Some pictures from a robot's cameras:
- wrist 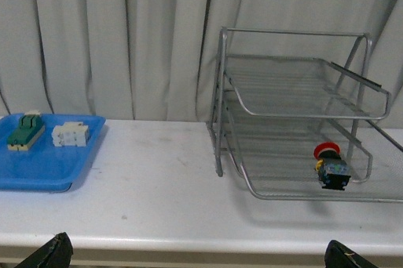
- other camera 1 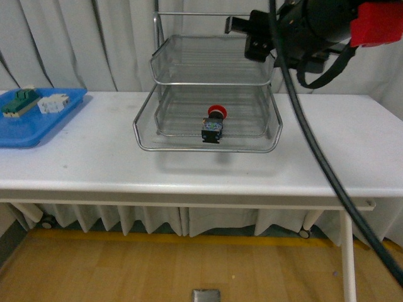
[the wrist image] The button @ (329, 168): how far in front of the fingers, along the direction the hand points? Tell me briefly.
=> Looks like 305 mm.
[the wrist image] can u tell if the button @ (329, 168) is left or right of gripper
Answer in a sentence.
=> It's right for the button @ (329, 168).
